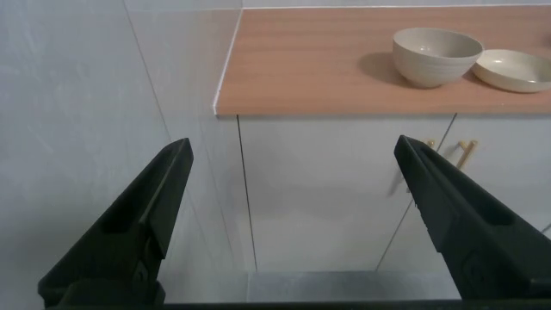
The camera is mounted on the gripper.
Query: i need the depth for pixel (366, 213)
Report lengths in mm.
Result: Around 708 millimetres
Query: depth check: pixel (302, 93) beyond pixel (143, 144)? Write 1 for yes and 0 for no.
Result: 1
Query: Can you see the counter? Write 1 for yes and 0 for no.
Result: 1
